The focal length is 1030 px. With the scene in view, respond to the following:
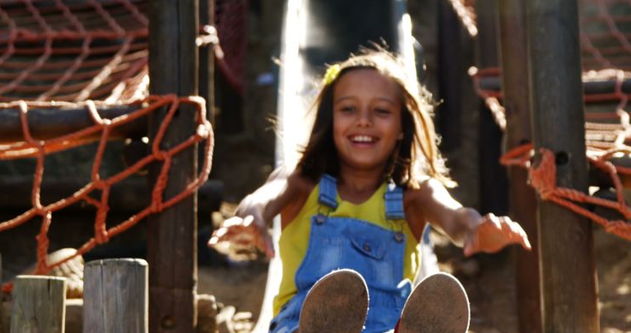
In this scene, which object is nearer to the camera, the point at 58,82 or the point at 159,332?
the point at 159,332

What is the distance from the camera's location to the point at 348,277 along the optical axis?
181 cm

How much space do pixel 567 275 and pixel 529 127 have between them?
853 mm

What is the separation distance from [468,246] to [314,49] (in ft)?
10.0

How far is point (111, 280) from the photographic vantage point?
7.06ft

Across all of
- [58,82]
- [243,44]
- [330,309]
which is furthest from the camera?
[243,44]

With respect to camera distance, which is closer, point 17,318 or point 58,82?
point 17,318

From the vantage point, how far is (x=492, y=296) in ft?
15.6

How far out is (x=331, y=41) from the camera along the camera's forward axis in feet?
16.9

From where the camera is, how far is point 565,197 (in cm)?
279

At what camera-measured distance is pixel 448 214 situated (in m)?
2.48

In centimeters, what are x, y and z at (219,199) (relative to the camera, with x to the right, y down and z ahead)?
(-43, 15, 462)

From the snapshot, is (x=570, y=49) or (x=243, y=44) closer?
(x=570, y=49)

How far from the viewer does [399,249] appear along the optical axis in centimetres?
255

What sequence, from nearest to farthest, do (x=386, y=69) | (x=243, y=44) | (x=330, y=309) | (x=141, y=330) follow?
(x=330, y=309), (x=141, y=330), (x=386, y=69), (x=243, y=44)

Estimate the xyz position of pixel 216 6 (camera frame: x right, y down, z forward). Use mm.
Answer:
(-556, -901, 5770)

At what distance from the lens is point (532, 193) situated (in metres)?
3.85

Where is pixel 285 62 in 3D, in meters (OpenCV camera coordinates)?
(-0.13, -0.47, 4.63)

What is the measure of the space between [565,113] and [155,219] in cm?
121

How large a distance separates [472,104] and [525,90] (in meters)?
3.34

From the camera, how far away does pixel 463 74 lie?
6140 mm

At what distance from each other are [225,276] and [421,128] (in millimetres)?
2148

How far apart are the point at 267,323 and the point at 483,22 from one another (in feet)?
6.76
